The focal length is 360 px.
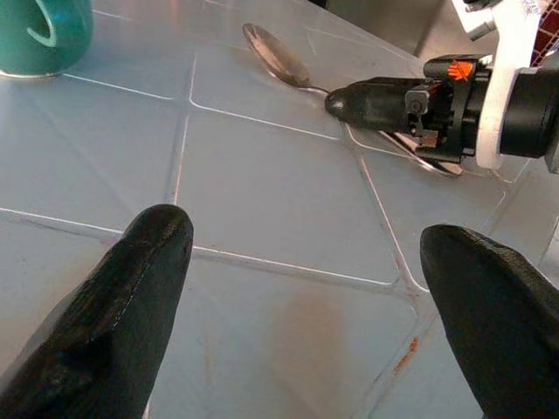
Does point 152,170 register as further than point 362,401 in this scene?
Yes

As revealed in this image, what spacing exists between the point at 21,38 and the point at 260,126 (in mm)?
128

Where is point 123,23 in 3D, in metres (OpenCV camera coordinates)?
(-0.126, -0.149, 0.281)

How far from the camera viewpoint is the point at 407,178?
22.2 centimetres

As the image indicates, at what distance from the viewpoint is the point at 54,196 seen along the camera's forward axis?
149 mm

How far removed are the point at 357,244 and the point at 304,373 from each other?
2.73 inches

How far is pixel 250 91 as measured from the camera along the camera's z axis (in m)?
0.25

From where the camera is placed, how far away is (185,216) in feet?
0.30

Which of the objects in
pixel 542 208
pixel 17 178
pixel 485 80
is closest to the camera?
pixel 17 178

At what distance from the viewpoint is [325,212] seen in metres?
0.18

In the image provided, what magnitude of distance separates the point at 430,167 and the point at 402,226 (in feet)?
0.23

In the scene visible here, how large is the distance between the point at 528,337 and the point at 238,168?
5.94 inches

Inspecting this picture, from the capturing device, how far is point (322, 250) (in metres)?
0.16

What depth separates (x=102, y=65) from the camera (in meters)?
0.23

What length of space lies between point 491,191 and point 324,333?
168mm

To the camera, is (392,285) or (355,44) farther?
(355,44)

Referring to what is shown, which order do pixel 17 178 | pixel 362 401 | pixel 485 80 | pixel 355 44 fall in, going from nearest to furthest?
pixel 362 401 < pixel 17 178 < pixel 485 80 < pixel 355 44

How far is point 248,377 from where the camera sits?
117 millimetres

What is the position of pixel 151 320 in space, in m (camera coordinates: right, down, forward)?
(-0.026, 0.022, 0.071)

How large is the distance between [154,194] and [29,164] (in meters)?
0.06

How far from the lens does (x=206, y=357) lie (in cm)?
11.8

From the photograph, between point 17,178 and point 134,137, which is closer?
point 17,178

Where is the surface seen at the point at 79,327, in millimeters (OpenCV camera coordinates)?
(-32, 19, 56)
